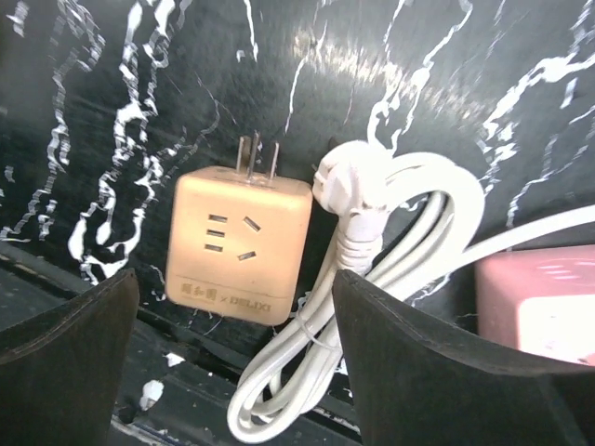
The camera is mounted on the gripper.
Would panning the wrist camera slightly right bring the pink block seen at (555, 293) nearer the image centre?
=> Yes.
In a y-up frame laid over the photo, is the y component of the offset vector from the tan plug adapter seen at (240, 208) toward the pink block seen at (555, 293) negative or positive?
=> Negative.
